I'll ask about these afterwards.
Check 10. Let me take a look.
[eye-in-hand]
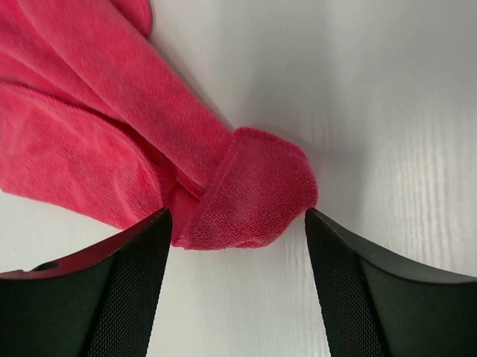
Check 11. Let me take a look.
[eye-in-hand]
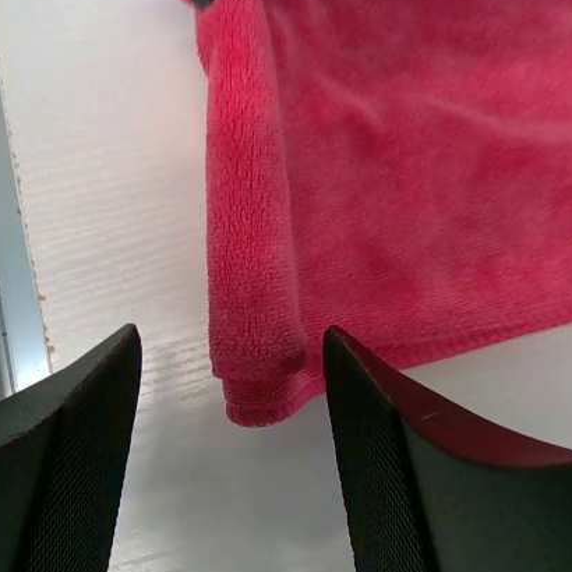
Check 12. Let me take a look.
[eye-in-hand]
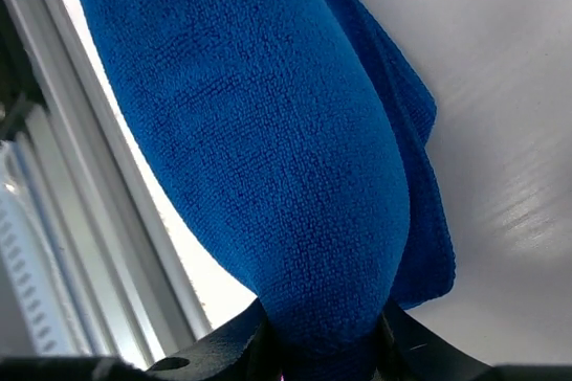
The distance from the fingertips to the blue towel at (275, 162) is 2.4 inches.
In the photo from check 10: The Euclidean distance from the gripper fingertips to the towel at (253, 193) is 0.7 inches.
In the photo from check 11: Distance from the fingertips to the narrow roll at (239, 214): 1.2 inches.
